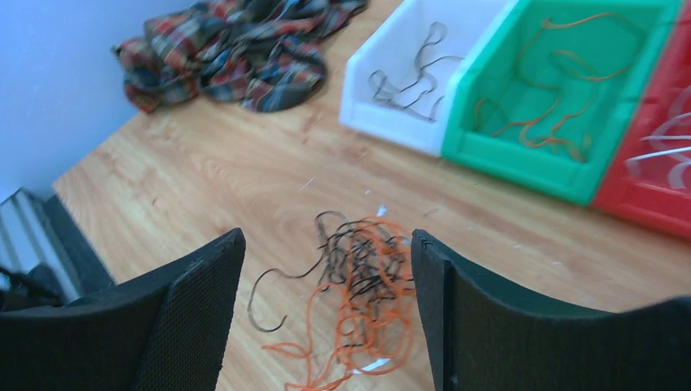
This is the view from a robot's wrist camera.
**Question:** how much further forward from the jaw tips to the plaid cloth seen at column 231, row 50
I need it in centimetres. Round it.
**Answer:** 38 cm

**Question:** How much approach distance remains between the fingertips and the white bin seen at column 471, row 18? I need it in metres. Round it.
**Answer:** 0.31 m

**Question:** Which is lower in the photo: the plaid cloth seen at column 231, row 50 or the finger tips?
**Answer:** the finger tips

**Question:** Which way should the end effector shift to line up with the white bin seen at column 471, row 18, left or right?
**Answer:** right

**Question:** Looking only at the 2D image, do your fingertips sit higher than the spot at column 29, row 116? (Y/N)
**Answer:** N

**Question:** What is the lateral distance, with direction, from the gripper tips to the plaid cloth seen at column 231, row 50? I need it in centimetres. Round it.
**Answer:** 15 cm left

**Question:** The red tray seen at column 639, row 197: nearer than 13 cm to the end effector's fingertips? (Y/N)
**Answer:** N

